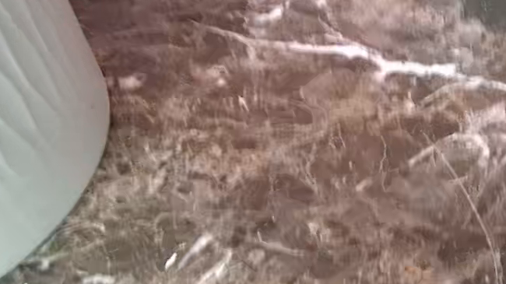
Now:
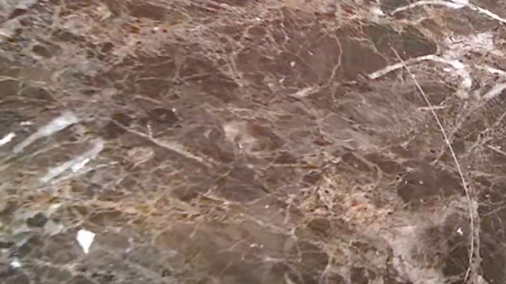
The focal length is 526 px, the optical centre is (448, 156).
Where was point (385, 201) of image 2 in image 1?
[428, 264]
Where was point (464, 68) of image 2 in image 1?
[483, 140]
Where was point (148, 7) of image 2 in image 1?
[245, 140]
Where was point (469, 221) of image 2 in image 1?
[494, 270]
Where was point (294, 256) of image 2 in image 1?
out of view
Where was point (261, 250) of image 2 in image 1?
out of view
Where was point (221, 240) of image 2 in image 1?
out of view
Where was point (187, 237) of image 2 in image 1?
out of view
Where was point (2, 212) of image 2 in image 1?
out of view
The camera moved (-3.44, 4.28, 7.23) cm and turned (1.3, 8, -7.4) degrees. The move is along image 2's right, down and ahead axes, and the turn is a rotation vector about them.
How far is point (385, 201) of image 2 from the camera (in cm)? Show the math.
Same point in image 1: (428, 264)
Lens distortion: small, but non-square pixels can throw off triangulation
Depth: about 23.0 cm
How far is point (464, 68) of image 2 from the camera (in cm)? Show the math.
Same point in image 1: (483, 140)
Lens distortion: small, but non-square pixels can throw off triangulation
Depth: about 28.9 cm
